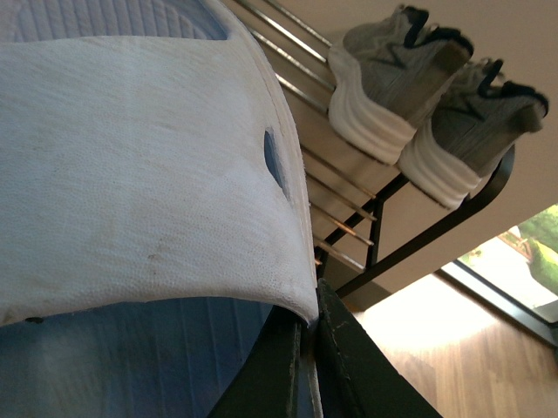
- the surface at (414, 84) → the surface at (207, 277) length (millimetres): 272
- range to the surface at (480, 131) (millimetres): 289
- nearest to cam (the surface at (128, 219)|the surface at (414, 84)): surface at (128, 219)
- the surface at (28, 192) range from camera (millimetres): 61
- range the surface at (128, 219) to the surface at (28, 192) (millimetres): 18
